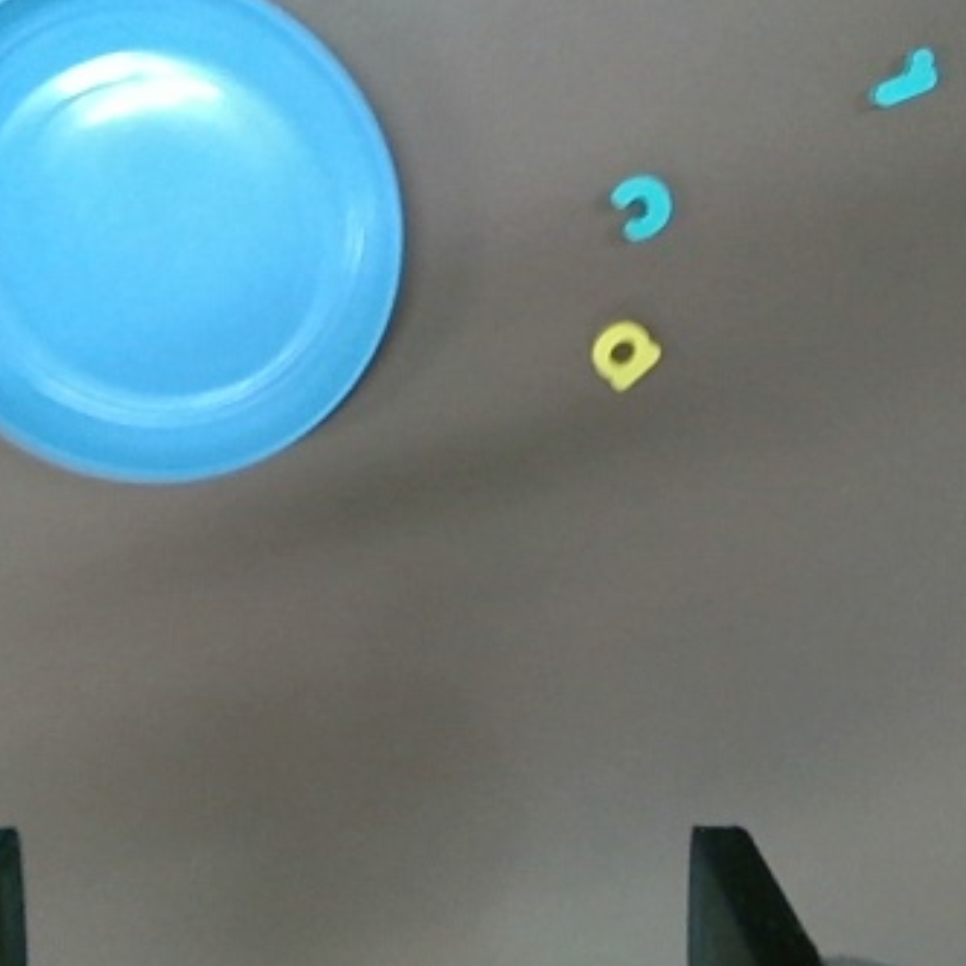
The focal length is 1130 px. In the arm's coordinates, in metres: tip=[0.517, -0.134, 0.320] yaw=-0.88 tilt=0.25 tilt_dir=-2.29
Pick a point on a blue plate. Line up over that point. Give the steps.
Blue plate: at (141, 210)
Going straight down, the gripper lands at: (370, 333)
Offset right in the image ≈ -0.089 m
Offset up in the image ≈ 0.049 m
Image right, in the arm's axes = (cos(yaw), sin(yaw)) = (cos(-0.88), sin(-0.88)) = (0.637, -0.771)
Image up, in the arm's axes = (-sin(yaw), cos(yaw)) = (0.771, 0.637)
Move = offset right × image right + offset up × image up = -0.089 × (0.637, -0.771) + 0.049 × (0.771, 0.637) = (-0.019, 0.100) m
Goal = tip + move = (0.517, -0.134) + (-0.019, 0.100) = (0.498, -0.034) m
Length of the move = √((-0.019)² + 0.100²) = 0.102 m
Lined up before moving (within 0.02 m)? 0.102 ≥ 0.02, so no
